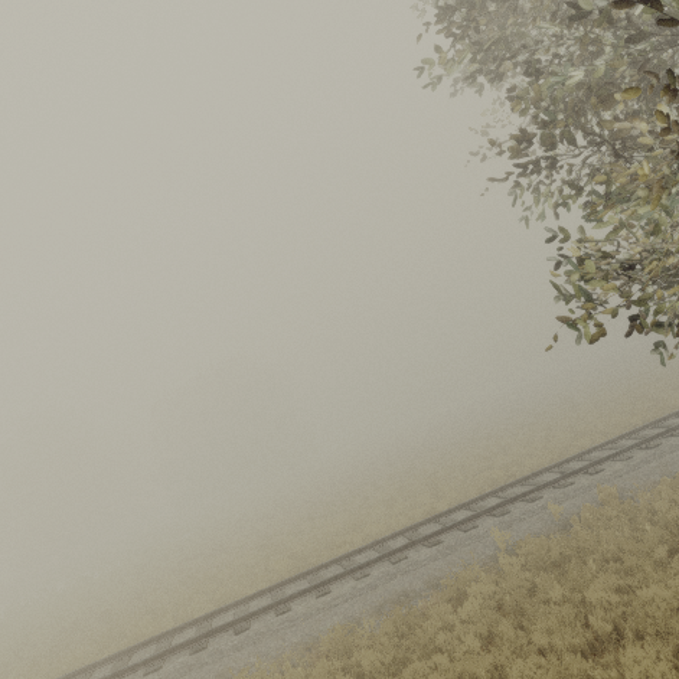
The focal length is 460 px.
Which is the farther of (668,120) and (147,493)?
(147,493)

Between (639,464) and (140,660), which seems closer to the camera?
(140,660)

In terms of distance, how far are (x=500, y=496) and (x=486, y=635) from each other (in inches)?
273

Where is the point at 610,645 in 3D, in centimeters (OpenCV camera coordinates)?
(405, 463, 734)

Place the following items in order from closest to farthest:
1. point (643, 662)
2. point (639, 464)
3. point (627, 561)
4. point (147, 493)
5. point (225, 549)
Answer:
point (643, 662), point (627, 561), point (639, 464), point (225, 549), point (147, 493)

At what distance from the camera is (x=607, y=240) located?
205 inches

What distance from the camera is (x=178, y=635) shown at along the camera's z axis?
40.9 feet

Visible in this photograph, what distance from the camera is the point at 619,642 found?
7.48m

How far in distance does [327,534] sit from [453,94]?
16.2 m

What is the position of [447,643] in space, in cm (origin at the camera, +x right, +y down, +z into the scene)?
(188, 545, 844)

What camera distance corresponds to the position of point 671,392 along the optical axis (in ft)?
81.2

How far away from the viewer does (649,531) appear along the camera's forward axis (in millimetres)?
10156

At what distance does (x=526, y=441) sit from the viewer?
23.7m

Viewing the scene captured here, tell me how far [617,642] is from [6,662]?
20.5 metres

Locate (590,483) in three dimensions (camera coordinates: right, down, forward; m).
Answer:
(6.92, 4.04, 13.49)

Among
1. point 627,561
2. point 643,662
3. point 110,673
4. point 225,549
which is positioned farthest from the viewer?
point 225,549

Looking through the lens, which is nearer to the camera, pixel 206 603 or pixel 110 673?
pixel 110 673

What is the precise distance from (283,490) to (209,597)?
29.2 m

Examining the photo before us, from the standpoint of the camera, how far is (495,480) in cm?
1821

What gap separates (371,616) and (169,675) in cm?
476

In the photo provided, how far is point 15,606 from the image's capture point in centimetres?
3297
